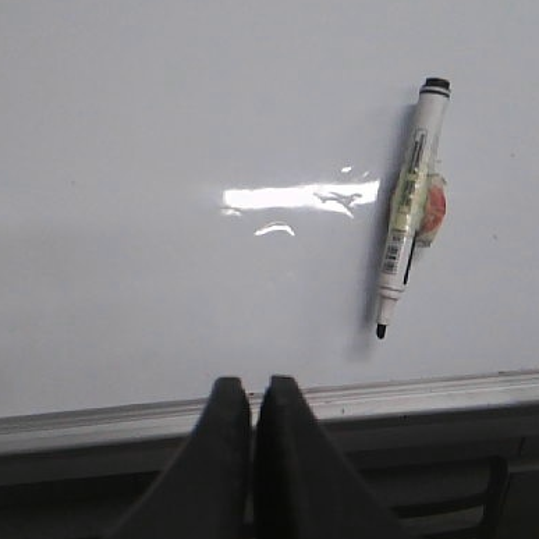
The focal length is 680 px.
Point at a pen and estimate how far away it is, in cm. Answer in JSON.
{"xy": [410, 195], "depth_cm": 34.9}
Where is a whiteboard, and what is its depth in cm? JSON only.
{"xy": [106, 146], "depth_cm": 35.6}
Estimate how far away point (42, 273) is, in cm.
35.4
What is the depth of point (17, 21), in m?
0.352
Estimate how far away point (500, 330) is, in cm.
37.7
